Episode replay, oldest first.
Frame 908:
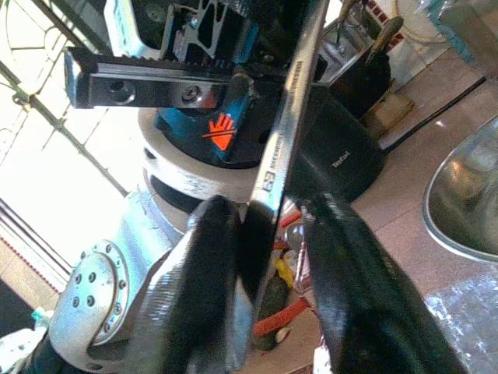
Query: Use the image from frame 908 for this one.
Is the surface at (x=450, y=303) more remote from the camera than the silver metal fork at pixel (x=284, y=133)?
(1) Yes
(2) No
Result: (1)
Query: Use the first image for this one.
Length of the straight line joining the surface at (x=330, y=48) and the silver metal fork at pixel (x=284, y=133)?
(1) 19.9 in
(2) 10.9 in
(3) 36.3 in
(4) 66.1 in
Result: (1)
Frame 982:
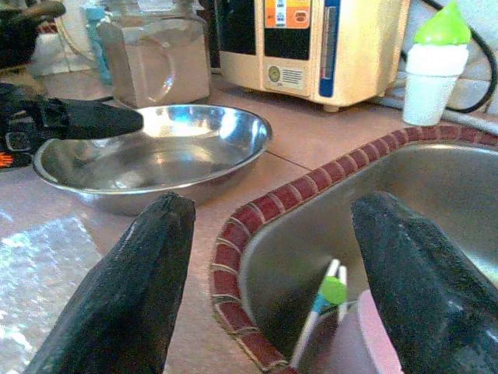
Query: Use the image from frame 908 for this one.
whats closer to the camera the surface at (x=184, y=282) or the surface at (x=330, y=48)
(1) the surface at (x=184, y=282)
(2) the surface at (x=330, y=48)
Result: (1)
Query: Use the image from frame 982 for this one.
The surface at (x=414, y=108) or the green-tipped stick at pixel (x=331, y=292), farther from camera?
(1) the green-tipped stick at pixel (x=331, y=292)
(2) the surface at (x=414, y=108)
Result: (2)
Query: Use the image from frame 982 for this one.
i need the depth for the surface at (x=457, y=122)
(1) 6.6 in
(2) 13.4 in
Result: (2)
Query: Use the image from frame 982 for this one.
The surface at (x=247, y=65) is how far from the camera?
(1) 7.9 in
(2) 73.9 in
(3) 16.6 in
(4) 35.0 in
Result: (3)
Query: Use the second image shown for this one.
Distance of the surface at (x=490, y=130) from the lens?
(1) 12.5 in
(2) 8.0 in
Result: (1)
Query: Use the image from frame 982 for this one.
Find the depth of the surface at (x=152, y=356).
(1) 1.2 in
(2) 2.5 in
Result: (2)
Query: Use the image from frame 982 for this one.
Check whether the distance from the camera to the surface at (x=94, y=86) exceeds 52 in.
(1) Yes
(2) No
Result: (2)
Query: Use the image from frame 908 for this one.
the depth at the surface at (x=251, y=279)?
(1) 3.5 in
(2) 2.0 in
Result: (1)
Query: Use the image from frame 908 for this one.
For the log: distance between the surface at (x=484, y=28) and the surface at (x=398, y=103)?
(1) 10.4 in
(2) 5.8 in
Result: (1)
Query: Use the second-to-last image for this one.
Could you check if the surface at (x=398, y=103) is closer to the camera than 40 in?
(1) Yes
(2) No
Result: (1)
